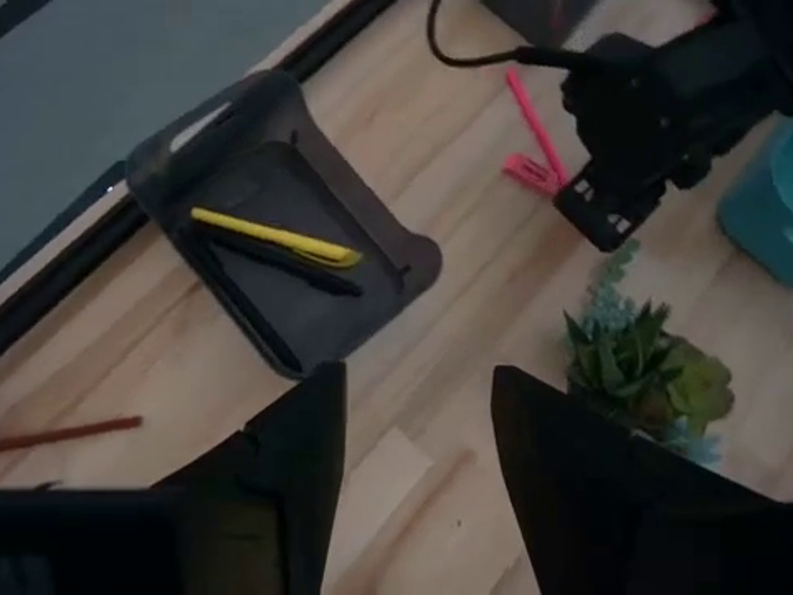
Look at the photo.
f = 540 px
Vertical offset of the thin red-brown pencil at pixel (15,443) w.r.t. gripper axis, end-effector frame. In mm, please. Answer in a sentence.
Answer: It's 168 mm down.
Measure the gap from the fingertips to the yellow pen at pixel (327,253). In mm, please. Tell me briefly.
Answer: Approximately 323 mm.
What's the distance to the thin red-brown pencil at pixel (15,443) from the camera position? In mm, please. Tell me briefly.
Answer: About 377 mm.
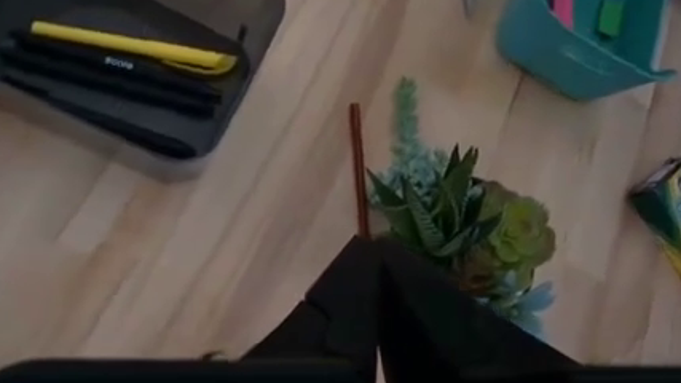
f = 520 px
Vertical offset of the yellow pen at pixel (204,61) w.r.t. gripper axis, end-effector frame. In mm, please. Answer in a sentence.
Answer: It's 6 mm up.
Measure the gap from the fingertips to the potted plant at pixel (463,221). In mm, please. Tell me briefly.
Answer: Approximately 205 mm.
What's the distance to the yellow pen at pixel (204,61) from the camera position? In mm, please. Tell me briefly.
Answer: About 369 mm.
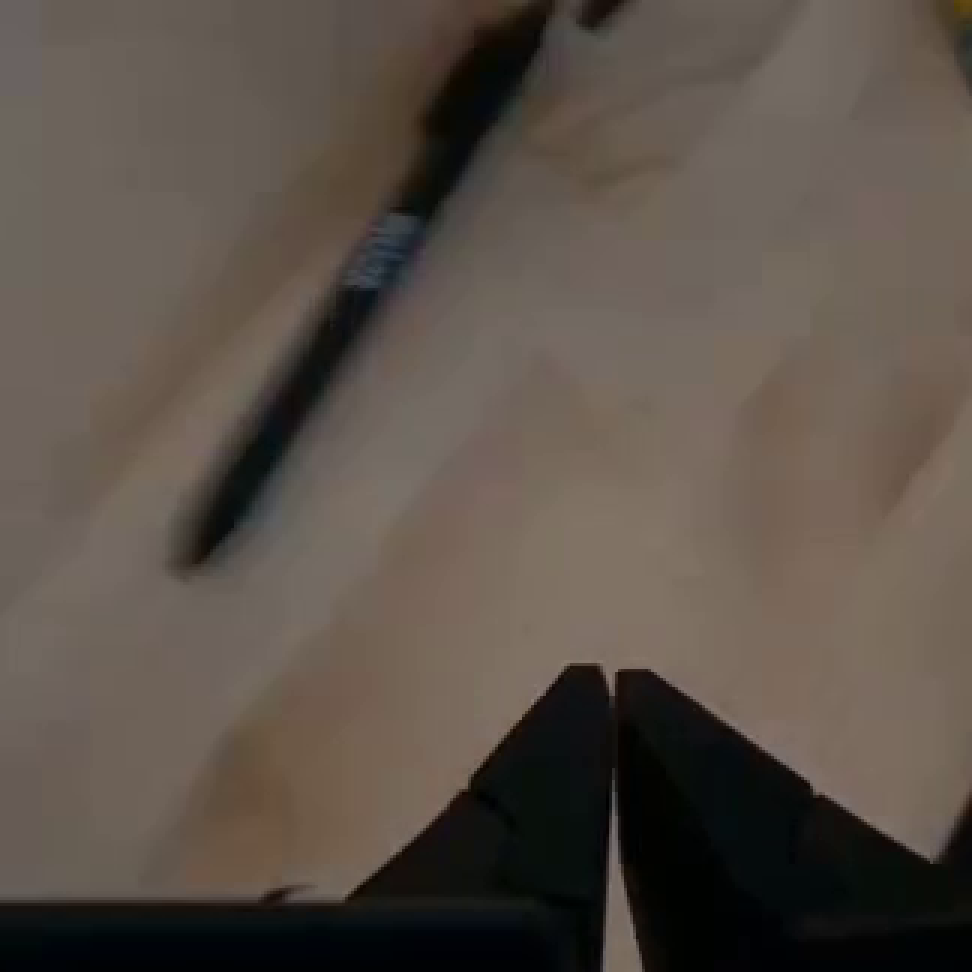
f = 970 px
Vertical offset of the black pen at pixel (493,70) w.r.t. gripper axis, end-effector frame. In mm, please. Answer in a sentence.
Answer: It's 82 mm up.
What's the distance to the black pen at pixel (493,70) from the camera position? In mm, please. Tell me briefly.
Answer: About 214 mm.
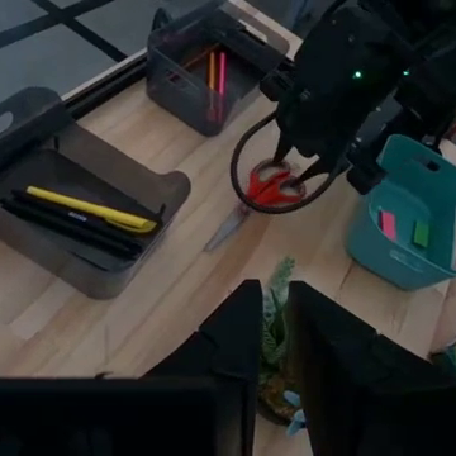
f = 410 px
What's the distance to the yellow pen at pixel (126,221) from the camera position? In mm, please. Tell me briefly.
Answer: About 437 mm.
